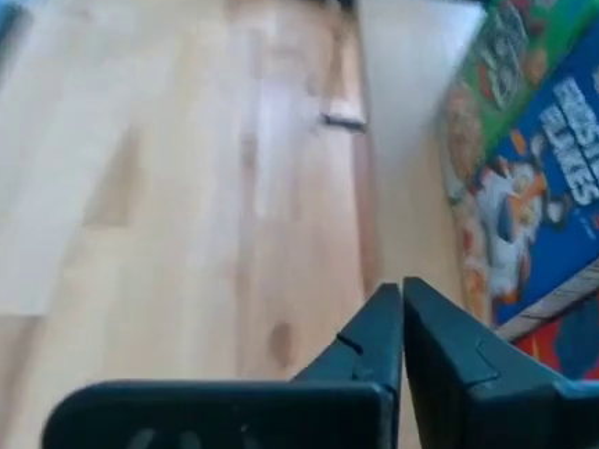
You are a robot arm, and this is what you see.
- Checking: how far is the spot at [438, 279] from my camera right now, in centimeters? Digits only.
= 20.1
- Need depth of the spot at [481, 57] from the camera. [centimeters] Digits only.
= 20.2
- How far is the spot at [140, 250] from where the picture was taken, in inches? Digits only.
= 13.8
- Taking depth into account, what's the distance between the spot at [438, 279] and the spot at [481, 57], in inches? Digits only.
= 4.2
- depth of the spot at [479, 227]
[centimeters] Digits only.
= 19.3
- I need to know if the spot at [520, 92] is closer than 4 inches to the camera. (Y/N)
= N
